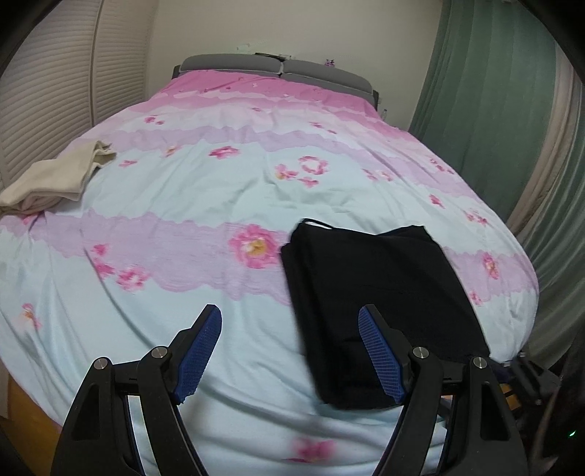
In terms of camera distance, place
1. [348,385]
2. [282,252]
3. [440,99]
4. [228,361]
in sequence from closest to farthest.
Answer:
1. [348,385]
2. [228,361]
3. [282,252]
4. [440,99]

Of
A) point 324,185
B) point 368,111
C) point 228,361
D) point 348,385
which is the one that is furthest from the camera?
point 368,111

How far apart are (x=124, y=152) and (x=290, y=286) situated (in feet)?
1.811

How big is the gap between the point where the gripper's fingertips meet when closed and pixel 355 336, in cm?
9.5

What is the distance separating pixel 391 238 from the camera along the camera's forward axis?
1.074 feet

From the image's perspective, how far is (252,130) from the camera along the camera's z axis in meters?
0.572

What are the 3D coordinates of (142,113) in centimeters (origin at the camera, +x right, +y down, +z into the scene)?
(-62.1, -57.3, 66.1)

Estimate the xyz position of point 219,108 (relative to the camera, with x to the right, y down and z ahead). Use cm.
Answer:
(-25.6, -51.0, 66.5)

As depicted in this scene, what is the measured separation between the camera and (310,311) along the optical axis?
0.232 metres

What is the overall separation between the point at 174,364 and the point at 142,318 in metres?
0.165

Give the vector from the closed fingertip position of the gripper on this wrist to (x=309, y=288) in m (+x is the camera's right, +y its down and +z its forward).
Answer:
(0.022, 0.008, 0.117)

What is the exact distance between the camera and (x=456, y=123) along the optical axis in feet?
4.578

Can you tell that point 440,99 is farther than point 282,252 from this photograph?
Yes

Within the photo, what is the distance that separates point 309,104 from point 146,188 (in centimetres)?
99.6

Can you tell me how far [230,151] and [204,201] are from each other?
0.514 feet

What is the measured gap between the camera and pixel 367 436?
140 millimetres

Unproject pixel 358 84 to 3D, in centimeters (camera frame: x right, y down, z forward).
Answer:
(63.9, -156.7, 163.9)

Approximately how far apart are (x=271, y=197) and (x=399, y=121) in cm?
255.6

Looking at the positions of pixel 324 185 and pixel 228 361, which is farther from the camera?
pixel 324 185

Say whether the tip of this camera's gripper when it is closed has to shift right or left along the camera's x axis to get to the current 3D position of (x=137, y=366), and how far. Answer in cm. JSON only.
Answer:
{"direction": "left", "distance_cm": 5.5}

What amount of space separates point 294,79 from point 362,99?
0.610m

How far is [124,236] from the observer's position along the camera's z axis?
0.267 meters

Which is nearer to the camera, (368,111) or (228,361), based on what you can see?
(228,361)

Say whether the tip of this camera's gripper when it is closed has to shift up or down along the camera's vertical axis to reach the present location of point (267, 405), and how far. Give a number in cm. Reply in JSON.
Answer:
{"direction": "down", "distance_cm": 9.2}

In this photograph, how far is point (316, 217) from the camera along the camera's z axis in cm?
39.0

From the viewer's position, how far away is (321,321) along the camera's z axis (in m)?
0.213

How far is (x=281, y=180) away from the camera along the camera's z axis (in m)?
0.420
